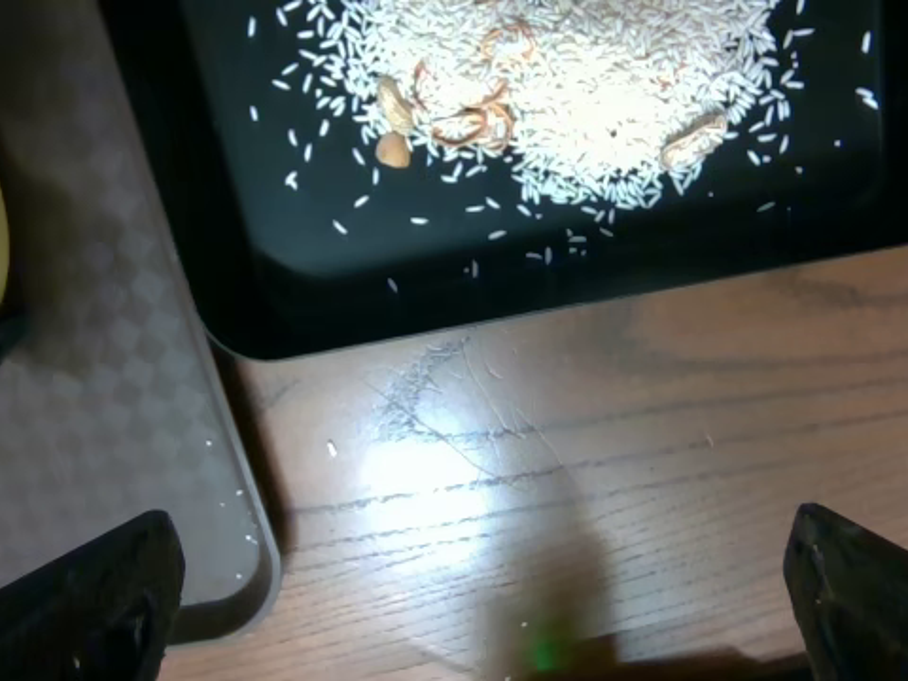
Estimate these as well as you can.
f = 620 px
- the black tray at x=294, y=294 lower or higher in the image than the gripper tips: higher
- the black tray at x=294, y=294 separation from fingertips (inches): 7.3
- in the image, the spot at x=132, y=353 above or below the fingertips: above
